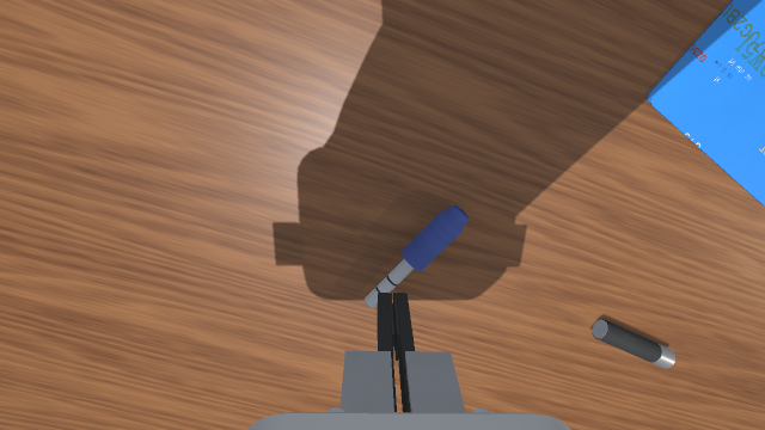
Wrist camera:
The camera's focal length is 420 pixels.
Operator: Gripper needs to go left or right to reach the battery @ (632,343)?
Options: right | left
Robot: right
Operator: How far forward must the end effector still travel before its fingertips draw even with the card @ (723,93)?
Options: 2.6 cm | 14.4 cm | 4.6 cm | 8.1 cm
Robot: 2.6 cm
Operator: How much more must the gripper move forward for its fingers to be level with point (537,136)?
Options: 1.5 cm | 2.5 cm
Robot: 2.5 cm
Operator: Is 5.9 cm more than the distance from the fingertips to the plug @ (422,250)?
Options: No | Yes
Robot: Yes
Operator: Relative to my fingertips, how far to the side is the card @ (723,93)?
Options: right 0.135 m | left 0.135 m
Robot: right 0.135 m
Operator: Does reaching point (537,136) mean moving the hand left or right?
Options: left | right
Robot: right
